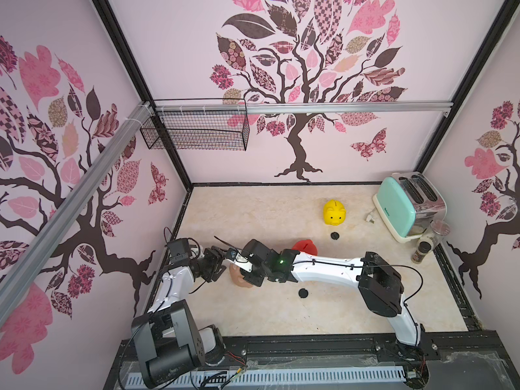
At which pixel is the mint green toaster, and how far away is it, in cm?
(407, 204), 92.2 cm
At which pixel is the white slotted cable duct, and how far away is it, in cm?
(215, 378), 72.8 cm
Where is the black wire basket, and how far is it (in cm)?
(229, 132), 84.3 cm
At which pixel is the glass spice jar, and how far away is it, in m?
(437, 229), 0.876 m
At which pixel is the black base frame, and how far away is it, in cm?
(453, 360), 73.6 cm
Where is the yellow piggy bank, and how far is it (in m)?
(334, 214), 1.018 m
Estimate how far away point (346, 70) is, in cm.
85.9
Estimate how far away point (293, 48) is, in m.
0.801
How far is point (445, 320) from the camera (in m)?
0.816
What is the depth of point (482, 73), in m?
0.830
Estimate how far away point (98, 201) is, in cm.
69.0
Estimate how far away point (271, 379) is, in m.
0.708
